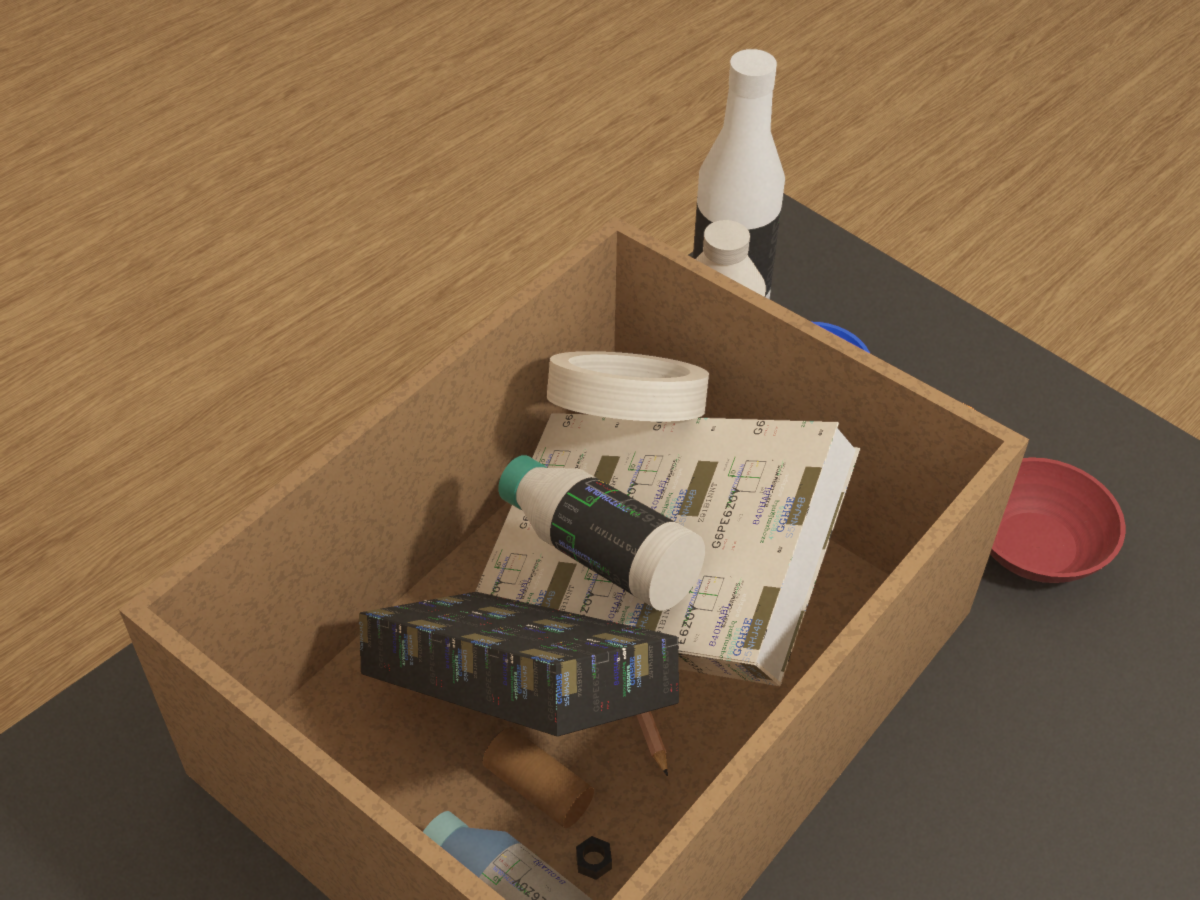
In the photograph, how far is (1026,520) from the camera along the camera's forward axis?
1005 millimetres

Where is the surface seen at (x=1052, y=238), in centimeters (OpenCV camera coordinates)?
(78.7, -36.8, 257.2)

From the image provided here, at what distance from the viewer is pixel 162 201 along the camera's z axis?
8.581 feet

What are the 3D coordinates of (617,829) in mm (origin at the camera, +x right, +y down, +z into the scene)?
(10, 219, 854)

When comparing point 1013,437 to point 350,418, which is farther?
point 350,418

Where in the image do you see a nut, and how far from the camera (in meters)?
(594, 847), 0.841 meters

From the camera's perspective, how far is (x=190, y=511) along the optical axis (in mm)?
2158

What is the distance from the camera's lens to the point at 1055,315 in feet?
8.022

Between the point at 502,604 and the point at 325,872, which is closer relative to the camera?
the point at 325,872

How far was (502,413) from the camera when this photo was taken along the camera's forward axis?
0.945 metres

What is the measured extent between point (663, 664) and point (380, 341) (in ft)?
5.499

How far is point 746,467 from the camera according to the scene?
85.4 cm

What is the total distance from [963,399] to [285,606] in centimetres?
51.9

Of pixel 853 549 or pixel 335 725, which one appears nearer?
pixel 335 725

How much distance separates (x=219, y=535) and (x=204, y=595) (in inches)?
1.32

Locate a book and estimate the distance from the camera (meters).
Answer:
[721, 495], 0.854 meters

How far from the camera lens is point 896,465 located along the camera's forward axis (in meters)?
0.904

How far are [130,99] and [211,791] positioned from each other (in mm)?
2234

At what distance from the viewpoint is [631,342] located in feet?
3.308
